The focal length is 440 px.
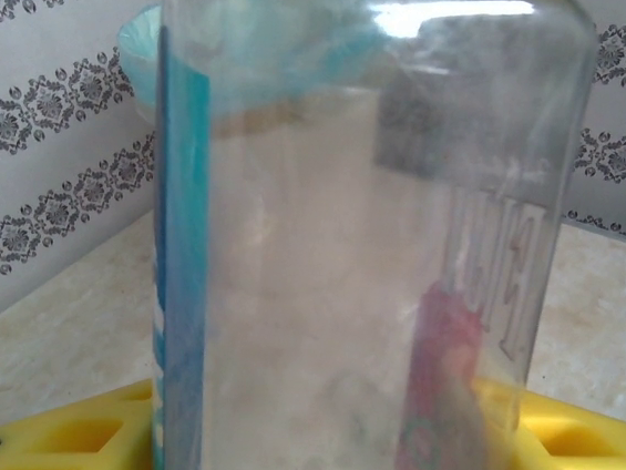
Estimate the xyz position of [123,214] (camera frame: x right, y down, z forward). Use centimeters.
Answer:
(-29.7, -3.2, 68.5)

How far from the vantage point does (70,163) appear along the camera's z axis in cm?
59.0

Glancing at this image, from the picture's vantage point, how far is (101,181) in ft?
2.084

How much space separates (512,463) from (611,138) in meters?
0.652

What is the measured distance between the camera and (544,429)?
7.0 cm

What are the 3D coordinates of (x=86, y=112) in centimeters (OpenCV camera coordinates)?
(-30.4, -16.5, 58.6)

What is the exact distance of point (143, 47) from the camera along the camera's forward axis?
1.484 ft

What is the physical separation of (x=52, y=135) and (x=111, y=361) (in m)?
0.298

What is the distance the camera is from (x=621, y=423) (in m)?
0.069

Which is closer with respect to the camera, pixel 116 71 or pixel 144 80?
pixel 144 80

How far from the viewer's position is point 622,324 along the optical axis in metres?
0.473

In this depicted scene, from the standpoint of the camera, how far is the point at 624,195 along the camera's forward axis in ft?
1.988

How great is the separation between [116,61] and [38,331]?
0.369m

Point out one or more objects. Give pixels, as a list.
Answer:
- bottle [359, 245]

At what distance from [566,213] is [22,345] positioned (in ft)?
2.554

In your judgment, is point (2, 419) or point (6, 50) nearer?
point (2, 419)

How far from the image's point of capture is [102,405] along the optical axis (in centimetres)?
7.5

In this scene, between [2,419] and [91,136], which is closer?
[2,419]
